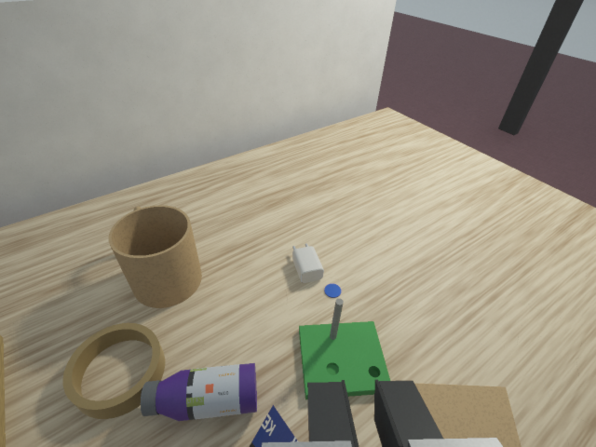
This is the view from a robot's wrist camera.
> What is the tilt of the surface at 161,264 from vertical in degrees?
~0 deg
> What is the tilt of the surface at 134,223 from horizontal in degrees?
~90 deg
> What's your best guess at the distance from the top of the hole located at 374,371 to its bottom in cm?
~0.9 cm
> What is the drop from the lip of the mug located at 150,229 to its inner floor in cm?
~8.7 cm
